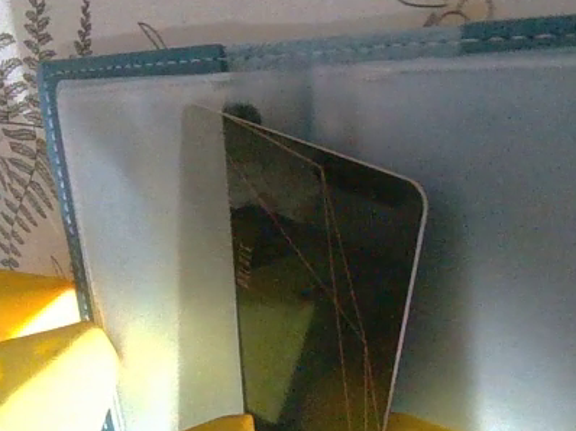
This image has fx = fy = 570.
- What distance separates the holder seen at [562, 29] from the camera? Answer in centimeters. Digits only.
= 7.5
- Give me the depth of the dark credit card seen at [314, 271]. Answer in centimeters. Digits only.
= 8.9
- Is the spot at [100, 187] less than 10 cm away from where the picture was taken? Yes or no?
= No.
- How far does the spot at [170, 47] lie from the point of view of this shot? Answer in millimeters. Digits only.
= 117
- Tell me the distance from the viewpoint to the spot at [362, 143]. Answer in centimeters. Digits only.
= 9.5
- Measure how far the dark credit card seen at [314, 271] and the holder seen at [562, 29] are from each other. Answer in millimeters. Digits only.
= 49
